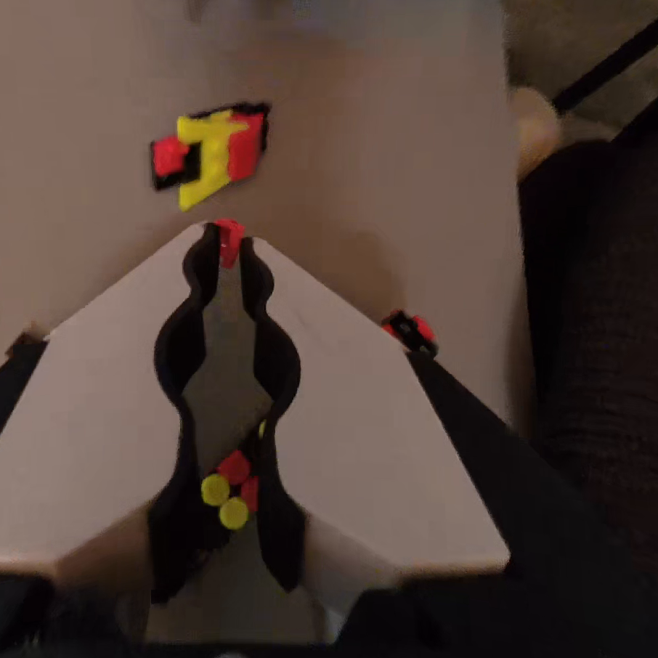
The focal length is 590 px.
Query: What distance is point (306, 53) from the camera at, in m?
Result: Roughly 0.23 m from the viewpoint.
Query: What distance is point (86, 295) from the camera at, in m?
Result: Roughly 0.17 m from the viewpoint.
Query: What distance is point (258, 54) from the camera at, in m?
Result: Roughly 0.22 m from the viewpoint.
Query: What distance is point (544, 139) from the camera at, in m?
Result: Roughly 0.34 m from the viewpoint.
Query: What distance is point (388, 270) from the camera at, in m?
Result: Roughly 0.22 m from the viewpoint.
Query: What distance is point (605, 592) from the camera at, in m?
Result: Roughly 0.07 m from the viewpoint.
